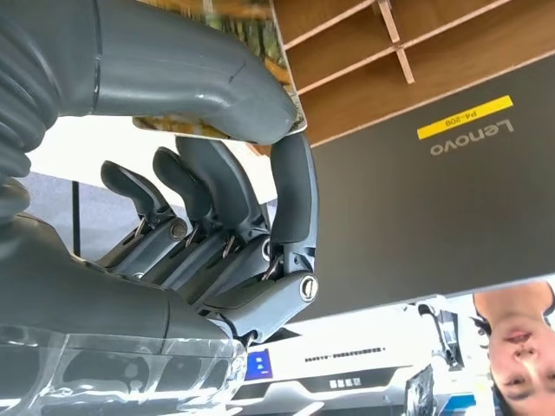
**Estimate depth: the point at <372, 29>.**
approx. 18.2 centimeters

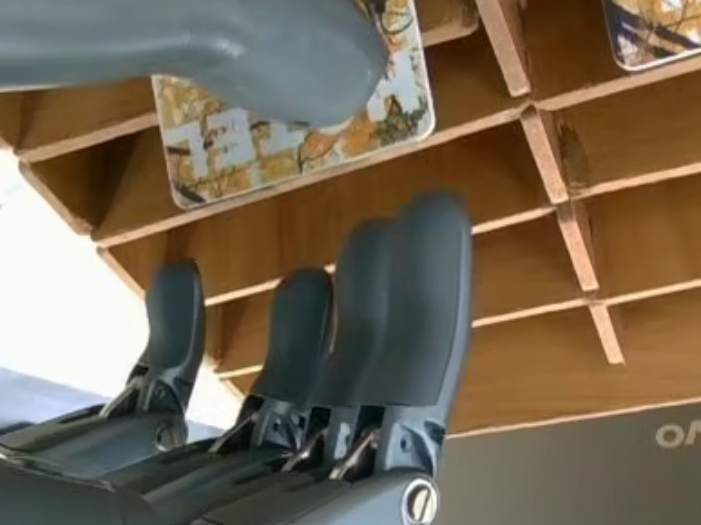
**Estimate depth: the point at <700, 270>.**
approx. 15.4 centimeters

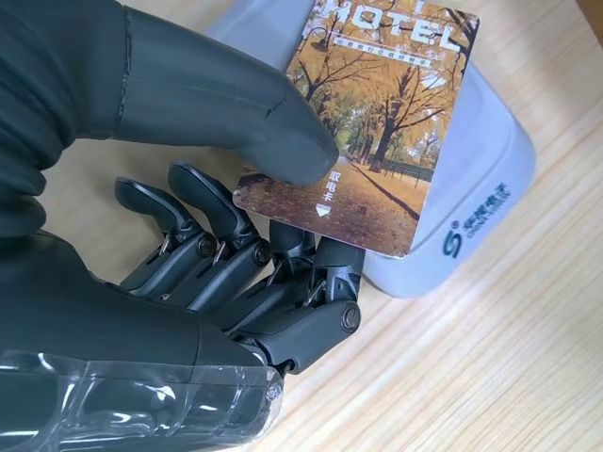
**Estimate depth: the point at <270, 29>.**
approx. 16.6 centimeters

